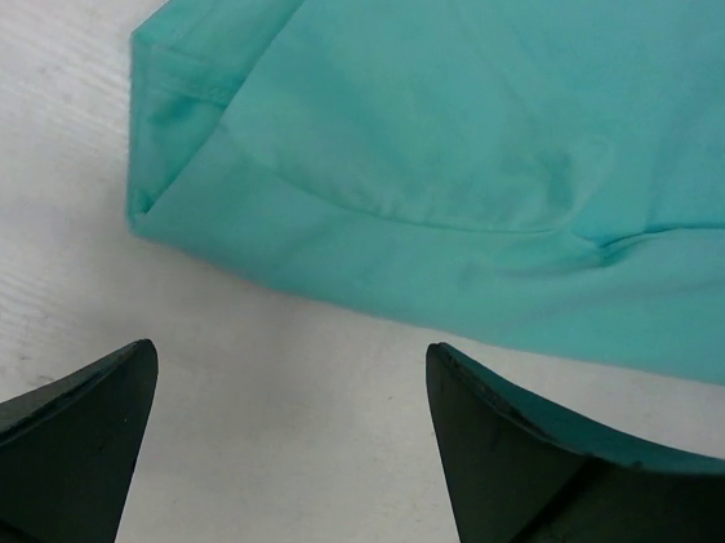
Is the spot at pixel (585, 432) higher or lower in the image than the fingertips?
lower
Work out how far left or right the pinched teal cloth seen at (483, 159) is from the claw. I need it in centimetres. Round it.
9 cm right
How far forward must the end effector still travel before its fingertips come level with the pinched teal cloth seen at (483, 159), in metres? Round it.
0.13 m
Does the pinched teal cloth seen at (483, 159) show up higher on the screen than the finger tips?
yes
